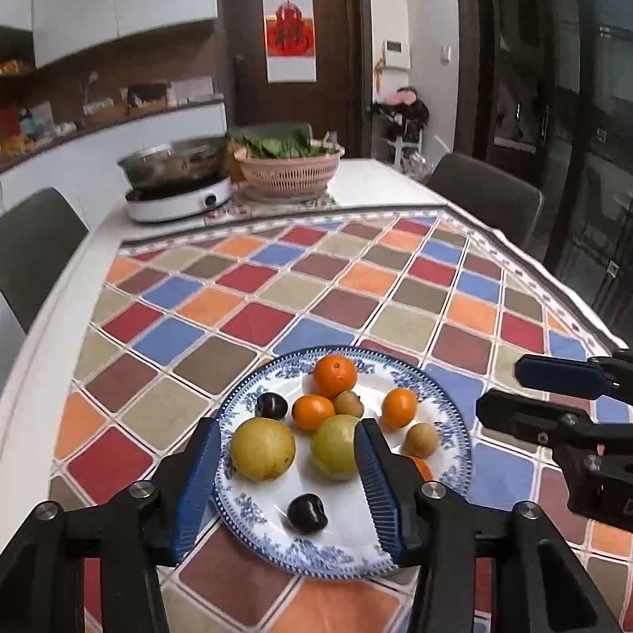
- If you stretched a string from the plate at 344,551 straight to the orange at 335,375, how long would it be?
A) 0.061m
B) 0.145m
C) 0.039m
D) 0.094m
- B
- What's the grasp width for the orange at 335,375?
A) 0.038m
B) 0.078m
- A
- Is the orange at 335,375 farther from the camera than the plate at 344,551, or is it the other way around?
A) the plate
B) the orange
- B
